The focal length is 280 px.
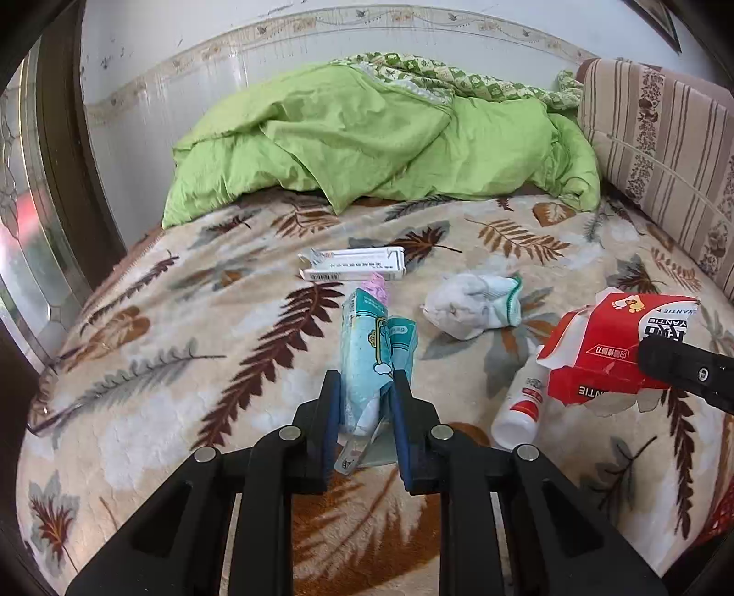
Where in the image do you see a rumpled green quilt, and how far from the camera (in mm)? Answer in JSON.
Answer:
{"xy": [367, 133], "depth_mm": 454}

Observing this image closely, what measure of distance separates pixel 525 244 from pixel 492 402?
27.7 cm

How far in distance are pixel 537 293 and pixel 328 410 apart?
0.901 feet

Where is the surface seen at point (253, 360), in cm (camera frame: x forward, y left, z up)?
(23.2, 9.9, -4.8)

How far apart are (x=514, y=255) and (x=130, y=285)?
62.8 cm

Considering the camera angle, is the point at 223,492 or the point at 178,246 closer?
the point at 223,492

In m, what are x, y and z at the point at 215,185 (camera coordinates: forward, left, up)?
(0.490, 0.314, 0.250)

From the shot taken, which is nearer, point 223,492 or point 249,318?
point 223,492

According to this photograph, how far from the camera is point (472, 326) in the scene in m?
0.22

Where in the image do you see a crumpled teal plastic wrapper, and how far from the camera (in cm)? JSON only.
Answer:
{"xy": [374, 349], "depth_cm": 12.0}

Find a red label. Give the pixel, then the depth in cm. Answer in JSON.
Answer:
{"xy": [521, 408], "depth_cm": 14.2}

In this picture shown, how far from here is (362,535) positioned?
4.58 inches

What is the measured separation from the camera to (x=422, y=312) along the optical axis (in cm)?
26.8

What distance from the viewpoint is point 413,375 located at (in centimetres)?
21.2

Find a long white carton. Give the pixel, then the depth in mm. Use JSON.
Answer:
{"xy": [353, 265], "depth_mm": 316}

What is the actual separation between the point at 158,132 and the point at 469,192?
0.98 m

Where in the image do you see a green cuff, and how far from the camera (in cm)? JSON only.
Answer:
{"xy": [514, 302], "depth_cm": 22.9}

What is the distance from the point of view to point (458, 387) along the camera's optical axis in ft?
0.65

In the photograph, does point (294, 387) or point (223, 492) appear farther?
point (294, 387)

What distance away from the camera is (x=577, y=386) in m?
0.12

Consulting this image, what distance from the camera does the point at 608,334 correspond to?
10.5 cm

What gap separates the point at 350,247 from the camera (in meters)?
0.38
